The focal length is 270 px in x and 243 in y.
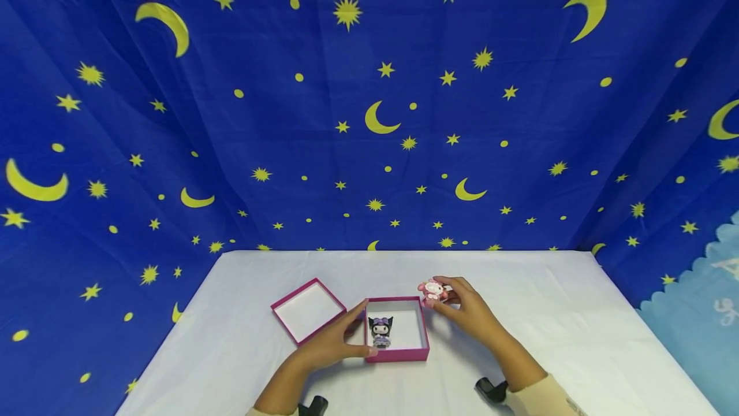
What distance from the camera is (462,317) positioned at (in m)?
0.467

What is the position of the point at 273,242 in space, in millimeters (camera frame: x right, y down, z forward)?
(-270, 105, 752)

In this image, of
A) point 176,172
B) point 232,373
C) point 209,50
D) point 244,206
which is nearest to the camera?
point 209,50

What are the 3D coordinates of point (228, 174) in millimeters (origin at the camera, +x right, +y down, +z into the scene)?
(-304, -81, 581)

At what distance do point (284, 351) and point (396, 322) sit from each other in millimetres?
238

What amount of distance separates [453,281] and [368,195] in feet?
0.930

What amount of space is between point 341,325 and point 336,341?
39 millimetres

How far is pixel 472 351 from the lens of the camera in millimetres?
527

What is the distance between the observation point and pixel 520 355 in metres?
0.420

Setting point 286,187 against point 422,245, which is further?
point 422,245

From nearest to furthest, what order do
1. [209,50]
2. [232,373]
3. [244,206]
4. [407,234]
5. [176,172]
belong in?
[209,50] < [232,373] < [176,172] < [244,206] < [407,234]

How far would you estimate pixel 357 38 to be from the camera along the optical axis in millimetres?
428

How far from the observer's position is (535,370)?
1.333 ft

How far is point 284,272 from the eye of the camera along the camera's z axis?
2.345 feet

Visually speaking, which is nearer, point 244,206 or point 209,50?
point 209,50

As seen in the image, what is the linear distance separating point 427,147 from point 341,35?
267mm

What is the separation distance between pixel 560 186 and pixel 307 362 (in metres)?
0.642

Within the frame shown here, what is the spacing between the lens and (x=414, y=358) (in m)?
0.516

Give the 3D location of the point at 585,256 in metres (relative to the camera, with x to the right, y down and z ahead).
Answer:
(0.564, 0.141, 0.722)

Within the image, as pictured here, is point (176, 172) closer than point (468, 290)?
No

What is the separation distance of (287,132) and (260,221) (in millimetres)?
277

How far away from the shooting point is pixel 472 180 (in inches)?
24.03

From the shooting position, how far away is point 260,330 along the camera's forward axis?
1.899 ft
